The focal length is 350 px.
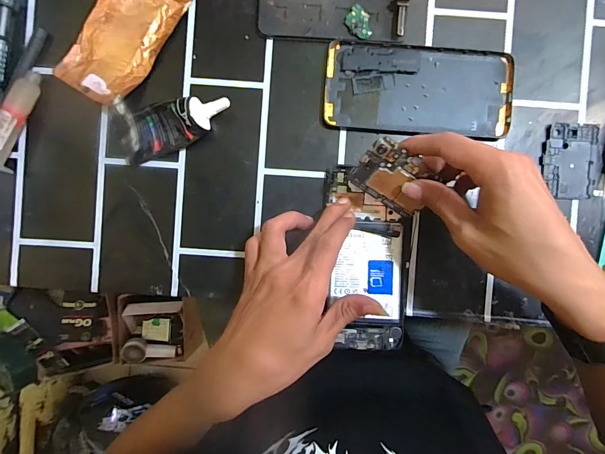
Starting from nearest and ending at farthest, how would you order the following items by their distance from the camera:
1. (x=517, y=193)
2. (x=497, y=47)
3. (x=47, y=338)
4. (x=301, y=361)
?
(x=517, y=193), (x=301, y=361), (x=497, y=47), (x=47, y=338)

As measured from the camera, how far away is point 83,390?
3.317ft

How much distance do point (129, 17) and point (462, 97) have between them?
30.2cm

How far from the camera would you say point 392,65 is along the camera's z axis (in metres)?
0.30

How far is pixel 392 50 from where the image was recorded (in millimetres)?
305

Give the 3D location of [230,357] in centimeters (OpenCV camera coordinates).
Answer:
(-5.0, 9.2, 25.0)

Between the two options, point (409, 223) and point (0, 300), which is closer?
point (409, 223)

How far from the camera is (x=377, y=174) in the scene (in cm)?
26.8

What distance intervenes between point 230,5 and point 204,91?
0.259 feet

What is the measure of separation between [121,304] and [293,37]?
92.6 cm

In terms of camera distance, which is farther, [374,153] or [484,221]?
[374,153]

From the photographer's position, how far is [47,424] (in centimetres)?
102.5

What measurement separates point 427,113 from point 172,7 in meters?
0.24

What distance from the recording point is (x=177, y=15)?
1.036ft

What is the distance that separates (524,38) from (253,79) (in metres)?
0.24

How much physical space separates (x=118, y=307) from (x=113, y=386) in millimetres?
236

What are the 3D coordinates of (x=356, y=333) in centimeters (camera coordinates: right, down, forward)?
(4.8, 9.4, 30.7)

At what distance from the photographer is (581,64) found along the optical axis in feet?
1.00

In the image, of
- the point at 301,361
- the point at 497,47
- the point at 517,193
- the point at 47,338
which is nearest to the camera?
the point at 517,193

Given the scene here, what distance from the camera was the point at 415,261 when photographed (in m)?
0.31

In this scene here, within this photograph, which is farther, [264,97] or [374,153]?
[264,97]

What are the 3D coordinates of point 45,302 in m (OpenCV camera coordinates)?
(-0.685, 0.201, 0.969)

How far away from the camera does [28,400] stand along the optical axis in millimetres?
1000
